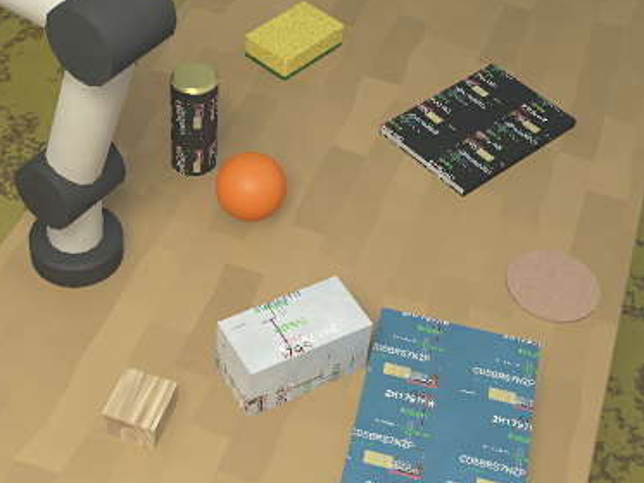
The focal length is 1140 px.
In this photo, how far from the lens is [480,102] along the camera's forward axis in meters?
1.442

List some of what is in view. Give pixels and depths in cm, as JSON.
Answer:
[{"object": "can", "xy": [194, 119], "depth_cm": 125.4}, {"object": "block", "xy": [140, 407], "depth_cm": 106.7}, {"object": "book", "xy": [442, 435], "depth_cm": 109.6}]

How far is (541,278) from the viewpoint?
1.259 meters

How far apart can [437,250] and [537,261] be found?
110 millimetres

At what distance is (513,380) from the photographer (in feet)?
3.765

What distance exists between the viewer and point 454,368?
1.151 meters

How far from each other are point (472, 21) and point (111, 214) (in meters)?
0.623

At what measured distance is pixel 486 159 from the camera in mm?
1371

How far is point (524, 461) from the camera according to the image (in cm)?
108.6

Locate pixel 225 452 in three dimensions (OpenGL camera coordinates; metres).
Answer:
(-0.091, -0.198, -1.081)

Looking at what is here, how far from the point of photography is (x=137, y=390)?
3.543 feet

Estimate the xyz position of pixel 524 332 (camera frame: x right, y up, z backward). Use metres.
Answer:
(0.210, -0.094, -1.212)

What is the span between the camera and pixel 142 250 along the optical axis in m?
1.240

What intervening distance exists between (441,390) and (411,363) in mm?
41
